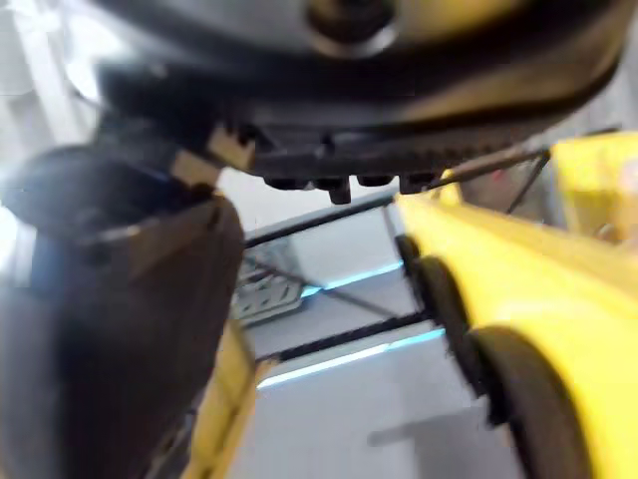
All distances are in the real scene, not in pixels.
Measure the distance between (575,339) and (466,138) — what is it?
17.5cm

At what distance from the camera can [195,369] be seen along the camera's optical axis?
0.215ft

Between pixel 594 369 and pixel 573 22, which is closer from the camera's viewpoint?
pixel 573 22

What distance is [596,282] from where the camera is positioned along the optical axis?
14.3 cm

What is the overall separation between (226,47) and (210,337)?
0.056 metres

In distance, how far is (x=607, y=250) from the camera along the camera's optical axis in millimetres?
153

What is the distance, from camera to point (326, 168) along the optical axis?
0.241 feet

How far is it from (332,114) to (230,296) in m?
0.045

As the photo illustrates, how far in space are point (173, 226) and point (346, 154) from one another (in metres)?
0.038

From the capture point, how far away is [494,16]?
0.045 metres

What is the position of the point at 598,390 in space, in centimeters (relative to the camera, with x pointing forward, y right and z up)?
(16.6, 15.3, -8.0)

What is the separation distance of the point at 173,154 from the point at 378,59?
4.0 centimetres

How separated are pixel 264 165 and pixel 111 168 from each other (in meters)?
0.033

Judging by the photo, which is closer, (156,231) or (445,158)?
(156,231)

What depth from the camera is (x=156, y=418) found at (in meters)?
0.058

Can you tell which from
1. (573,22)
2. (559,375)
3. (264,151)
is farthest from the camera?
(559,375)

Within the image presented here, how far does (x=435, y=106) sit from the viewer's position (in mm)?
56

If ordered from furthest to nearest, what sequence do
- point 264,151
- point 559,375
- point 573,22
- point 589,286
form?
point 559,375 → point 589,286 → point 264,151 → point 573,22

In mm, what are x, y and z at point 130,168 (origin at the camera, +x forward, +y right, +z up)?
(50, -32, 13)

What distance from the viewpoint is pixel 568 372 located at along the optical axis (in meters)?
0.191

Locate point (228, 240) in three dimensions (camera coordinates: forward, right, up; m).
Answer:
(0.062, -0.020, 0.001)

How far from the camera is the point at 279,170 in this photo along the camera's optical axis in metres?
0.075

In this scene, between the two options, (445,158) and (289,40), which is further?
(445,158)
